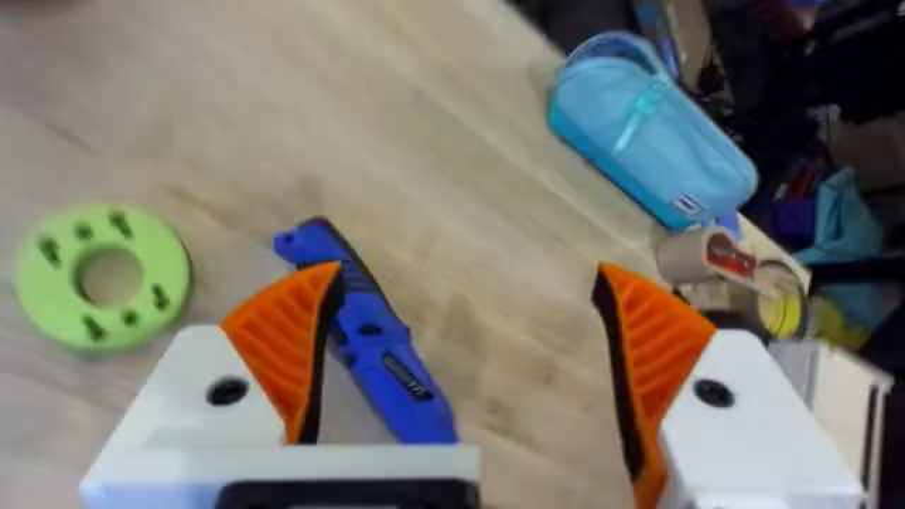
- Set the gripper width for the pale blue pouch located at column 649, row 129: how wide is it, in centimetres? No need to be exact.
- 11 cm
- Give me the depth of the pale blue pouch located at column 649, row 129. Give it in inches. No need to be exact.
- 19 in
